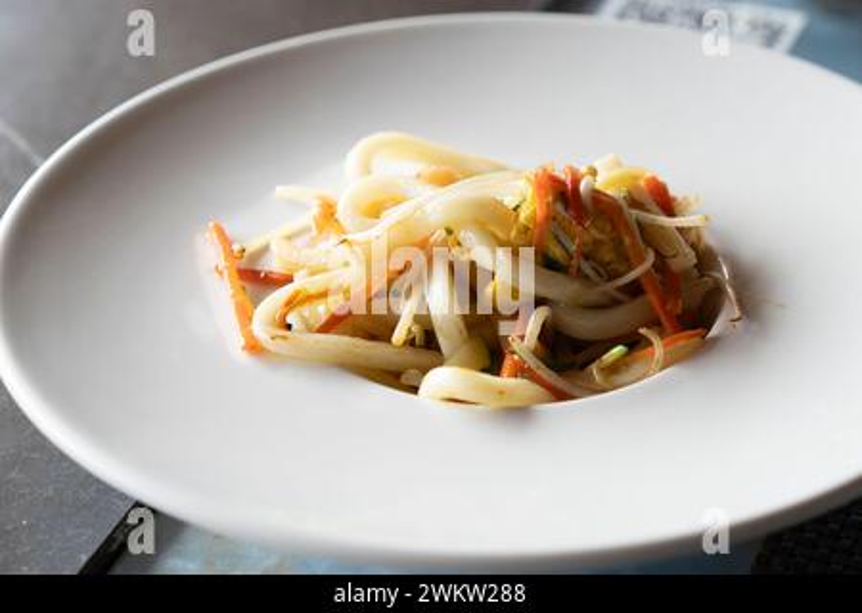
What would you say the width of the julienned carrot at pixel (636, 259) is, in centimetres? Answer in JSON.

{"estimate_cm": 0.5}

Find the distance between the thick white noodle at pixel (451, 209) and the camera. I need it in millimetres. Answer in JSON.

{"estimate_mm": 535}

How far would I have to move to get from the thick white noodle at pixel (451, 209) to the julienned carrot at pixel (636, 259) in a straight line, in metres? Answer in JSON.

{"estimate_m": 0.055}

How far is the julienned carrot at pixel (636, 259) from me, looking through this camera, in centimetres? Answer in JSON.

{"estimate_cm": 53.9}

